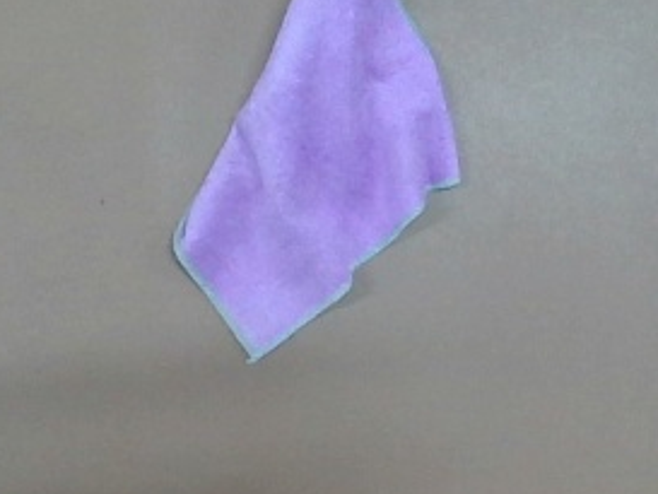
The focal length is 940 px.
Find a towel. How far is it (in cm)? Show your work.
Location: (341, 143)
Opposite edges: (248, 98), (457, 179)
Span in pixels = sqrt((457 - 248)^2 + (179 - 98)^2) = 224 px
Real span: about 14.1 cm
Distance = focal length * real span / span in pixels = 940 * 14.1 / 224 = 59.2 cm
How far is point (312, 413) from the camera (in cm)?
62.6
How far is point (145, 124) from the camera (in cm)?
59.5
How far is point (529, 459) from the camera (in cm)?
63.1
